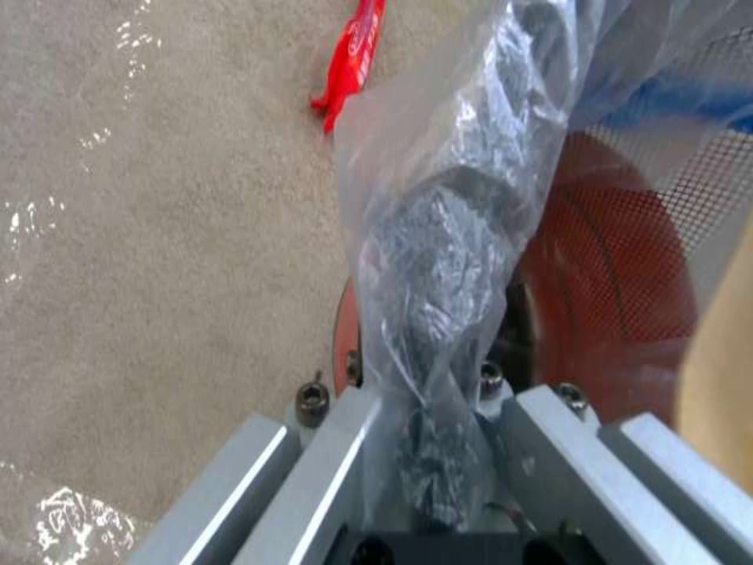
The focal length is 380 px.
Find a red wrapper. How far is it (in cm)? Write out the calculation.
Location: (352, 55)
Opposite edges: (332, 56), (368, 72)
Apparent span = √((368 − 332)² + (72 − 56)²) = 39 px
Physical span ≈ 4.9 cm
Distance = focal length × physical span / apparent span = 380 × 4.9 / 39 = 47.7 cm
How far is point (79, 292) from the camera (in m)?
0.34
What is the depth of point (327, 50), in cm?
52.5
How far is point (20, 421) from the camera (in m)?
0.31
